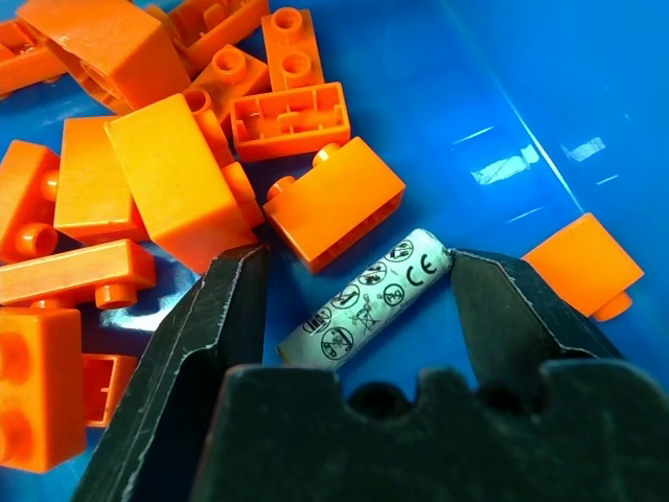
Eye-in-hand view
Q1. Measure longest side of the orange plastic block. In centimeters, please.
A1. 3.2 centimetres.

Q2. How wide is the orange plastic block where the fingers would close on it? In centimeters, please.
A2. 2.1 centimetres.

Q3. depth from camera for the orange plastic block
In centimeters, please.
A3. 9.9 centimetres.

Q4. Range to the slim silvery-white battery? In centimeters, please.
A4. 9.5 centimetres.

